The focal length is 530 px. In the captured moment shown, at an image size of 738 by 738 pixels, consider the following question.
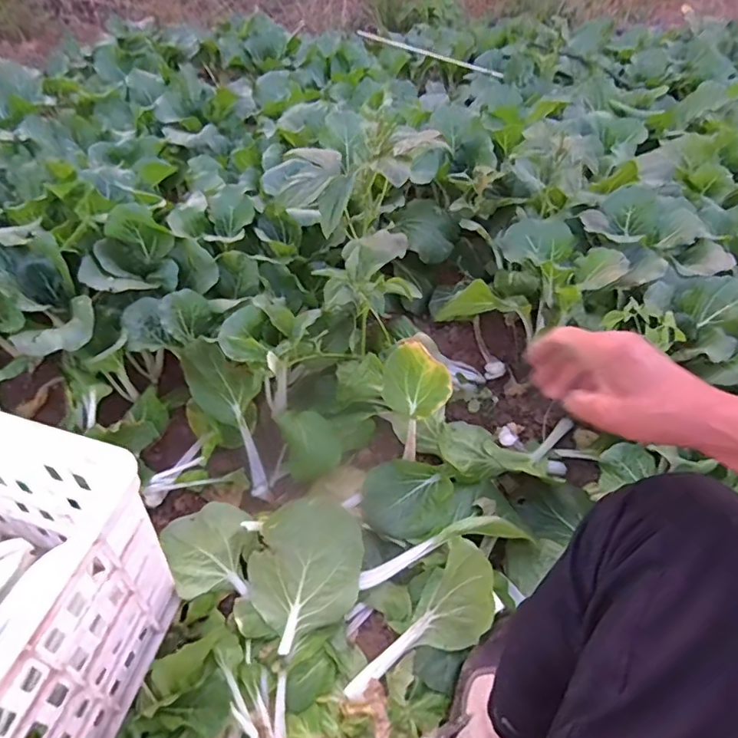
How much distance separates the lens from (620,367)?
1.133 ft

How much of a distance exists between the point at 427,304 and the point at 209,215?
1.436ft

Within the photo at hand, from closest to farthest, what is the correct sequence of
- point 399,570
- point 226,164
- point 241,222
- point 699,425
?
point 699,425 < point 399,570 < point 241,222 < point 226,164

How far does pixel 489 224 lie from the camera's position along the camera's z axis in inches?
41.66

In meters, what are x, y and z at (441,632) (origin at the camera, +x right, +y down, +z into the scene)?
(0.090, 0.326, 0.651)

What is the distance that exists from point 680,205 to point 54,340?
992 mm

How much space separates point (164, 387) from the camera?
0.865 meters

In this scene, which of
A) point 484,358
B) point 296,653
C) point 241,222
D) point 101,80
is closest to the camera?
point 296,653

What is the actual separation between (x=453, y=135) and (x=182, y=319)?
2.304ft

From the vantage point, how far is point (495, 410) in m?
0.923

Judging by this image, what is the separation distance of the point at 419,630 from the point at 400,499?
16.5 centimetres

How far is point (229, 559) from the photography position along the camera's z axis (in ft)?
2.214

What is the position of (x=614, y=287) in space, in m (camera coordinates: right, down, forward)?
(0.372, -0.124, 0.798)

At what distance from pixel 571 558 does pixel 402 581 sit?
1.062 ft

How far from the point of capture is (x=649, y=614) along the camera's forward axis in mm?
339

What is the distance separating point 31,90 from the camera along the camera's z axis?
1.205 metres

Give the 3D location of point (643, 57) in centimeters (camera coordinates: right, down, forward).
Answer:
(86.5, -98.1, 166.3)

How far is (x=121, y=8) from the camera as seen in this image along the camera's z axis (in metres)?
2.170

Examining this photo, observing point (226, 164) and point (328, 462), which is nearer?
point (328, 462)

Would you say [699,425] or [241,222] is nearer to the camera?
[699,425]

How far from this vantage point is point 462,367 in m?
0.961

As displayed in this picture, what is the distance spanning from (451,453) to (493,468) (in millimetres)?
70

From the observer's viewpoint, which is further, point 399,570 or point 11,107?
point 11,107
